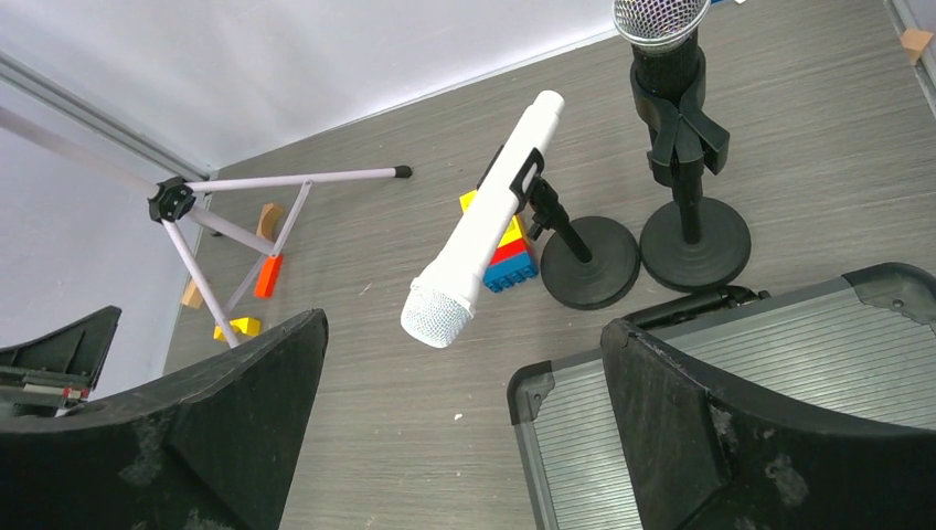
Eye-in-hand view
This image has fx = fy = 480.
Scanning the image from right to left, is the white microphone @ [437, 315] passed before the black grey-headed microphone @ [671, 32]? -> no
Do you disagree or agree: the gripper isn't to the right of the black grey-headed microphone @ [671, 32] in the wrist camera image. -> agree
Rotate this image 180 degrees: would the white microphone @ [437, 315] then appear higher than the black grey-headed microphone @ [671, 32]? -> yes
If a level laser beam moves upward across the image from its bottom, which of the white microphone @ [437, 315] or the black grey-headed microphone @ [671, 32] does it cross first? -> the white microphone
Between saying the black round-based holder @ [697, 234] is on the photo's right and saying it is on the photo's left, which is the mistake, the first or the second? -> the second
